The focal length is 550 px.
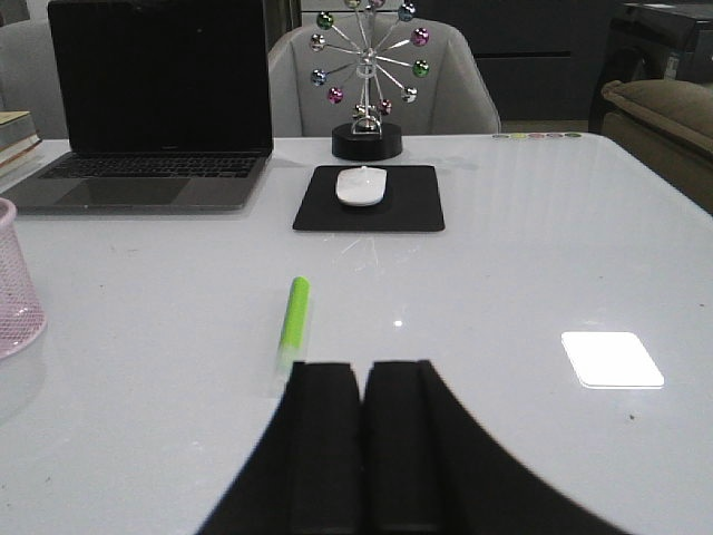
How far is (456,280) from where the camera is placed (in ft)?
1.61

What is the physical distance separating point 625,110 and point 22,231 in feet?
4.87

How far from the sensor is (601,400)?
35.7 centimetres

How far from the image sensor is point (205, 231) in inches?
23.28

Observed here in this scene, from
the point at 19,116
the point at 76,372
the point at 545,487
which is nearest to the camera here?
the point at 545,487

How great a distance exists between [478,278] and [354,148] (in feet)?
1.15

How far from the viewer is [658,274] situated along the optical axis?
493 mm

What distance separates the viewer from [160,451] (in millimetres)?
327

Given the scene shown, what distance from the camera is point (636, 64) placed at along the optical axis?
186.4 centimetres

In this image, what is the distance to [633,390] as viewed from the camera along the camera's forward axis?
1.195 ft

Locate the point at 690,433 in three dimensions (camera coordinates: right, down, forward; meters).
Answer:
(0.202, 0.107, 0.331)

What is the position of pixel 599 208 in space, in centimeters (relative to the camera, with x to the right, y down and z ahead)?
(27.7, -5.1, 61.9)

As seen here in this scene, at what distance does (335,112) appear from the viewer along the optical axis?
104.5 cm

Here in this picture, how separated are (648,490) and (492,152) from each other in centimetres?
58.3

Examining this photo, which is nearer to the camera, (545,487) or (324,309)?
(545,487)

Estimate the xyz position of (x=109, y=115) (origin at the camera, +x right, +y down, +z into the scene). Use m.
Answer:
(-0.353, -0.202, 0.803)

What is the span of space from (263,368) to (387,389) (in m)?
0.30

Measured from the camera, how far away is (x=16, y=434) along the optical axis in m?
0.34

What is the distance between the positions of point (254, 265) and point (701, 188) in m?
1.09

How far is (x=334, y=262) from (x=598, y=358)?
0.24 m

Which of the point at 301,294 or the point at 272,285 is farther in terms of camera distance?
the point at 272,285

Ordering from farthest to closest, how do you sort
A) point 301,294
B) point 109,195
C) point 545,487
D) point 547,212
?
1. point 109,195
2. point 547,212
3. point 301,294
4. point 545,487

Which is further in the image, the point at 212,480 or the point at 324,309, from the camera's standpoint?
the point at 324,309
